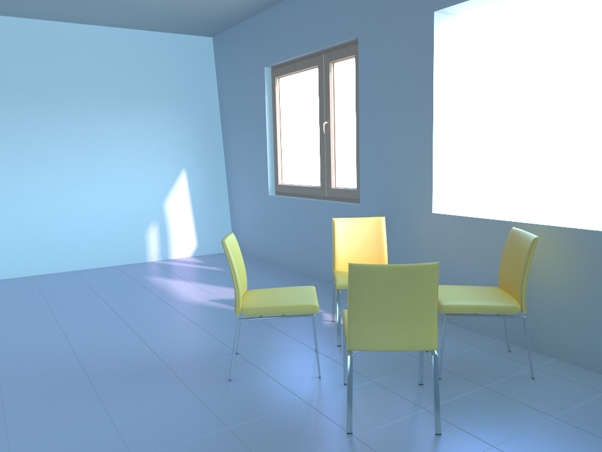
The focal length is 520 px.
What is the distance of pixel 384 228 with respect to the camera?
11.1 ft

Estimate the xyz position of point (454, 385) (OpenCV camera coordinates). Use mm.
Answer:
(739, 764, 2505)

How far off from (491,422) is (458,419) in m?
0.13

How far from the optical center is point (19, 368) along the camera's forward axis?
9.35ft

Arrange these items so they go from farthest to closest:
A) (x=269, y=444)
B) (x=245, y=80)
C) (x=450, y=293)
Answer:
(x=245, y=80)
(x=450, y=293)
(x=269, y=444)

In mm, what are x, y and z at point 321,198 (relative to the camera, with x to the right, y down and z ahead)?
(186, -248, 4638)

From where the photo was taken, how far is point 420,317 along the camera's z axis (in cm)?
204

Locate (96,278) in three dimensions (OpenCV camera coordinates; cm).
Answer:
(-195, 50, 497)

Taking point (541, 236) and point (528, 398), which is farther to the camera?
point (541, 236)

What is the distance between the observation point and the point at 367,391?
8.09 feet

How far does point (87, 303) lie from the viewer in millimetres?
4102

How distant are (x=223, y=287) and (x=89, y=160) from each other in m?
2.11

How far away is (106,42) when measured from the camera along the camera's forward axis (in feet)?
18.0

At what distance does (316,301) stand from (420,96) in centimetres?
162

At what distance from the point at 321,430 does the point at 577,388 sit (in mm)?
1251

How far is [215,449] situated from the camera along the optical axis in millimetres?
2004

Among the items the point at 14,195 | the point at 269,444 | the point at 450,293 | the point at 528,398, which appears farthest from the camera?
the point at 14,195

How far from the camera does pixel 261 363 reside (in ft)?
9.28

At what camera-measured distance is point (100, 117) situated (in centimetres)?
542

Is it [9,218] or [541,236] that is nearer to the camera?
[541,236]

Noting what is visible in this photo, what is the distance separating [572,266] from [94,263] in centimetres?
449

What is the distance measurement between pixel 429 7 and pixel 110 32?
12.0 ft

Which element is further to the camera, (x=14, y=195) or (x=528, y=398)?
(x=14, y=195)
